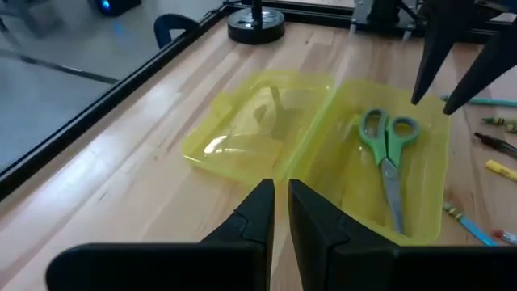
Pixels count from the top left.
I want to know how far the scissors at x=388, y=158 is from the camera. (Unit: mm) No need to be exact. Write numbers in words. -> three hundred twelve millimetres
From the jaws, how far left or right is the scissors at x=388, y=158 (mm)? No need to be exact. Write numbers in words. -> right one hundred forty-three millimetres
